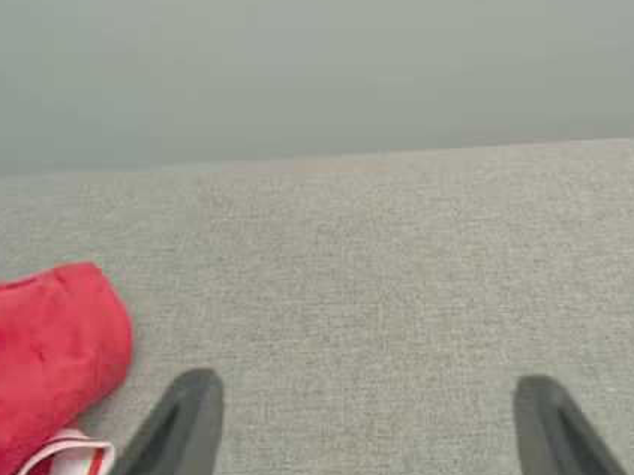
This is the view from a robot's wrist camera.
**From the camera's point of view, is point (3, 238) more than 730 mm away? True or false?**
false

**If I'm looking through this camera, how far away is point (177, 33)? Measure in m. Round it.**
About 0.60 m.

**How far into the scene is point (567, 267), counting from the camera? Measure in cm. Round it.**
It's 31 cm away.

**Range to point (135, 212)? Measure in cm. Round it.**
Looks like 38 cm.

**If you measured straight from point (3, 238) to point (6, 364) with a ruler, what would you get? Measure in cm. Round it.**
Around 13 cm.

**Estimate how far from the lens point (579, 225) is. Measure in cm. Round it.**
I'd say 34 cm.

